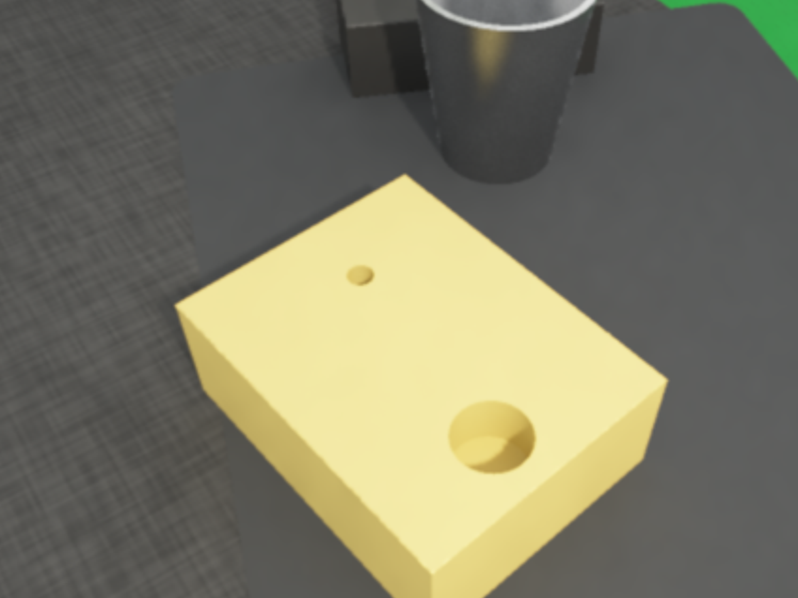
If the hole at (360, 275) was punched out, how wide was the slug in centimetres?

1.1

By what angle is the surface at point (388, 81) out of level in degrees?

90

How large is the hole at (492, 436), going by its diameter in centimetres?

3.1

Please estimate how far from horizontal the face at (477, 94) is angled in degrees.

82

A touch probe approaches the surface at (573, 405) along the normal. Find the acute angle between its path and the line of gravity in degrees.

0

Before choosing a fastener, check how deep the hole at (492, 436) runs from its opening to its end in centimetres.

2.3

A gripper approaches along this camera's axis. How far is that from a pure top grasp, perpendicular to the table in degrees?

42

